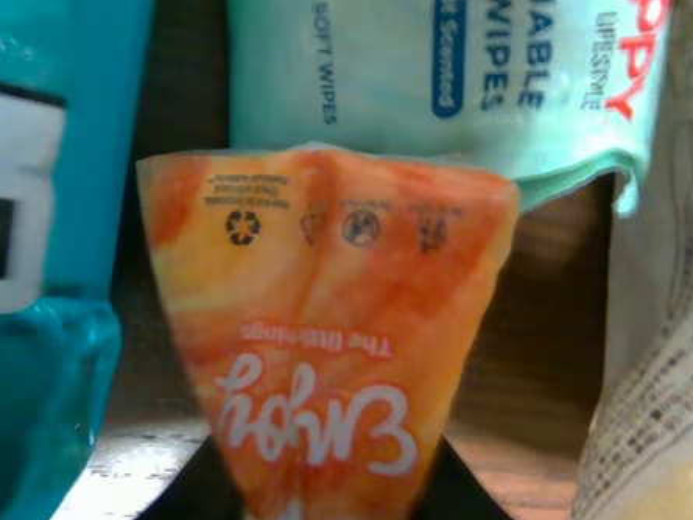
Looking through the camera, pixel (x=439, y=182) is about 7 centimeters away.
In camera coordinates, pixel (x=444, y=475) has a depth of 7 centimeters.
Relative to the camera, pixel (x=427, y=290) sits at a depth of 6 centimeters.
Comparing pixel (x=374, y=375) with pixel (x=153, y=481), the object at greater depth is pixel (x=153, y=481).
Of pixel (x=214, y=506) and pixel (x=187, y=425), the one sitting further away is pixel (x=187, y=425).
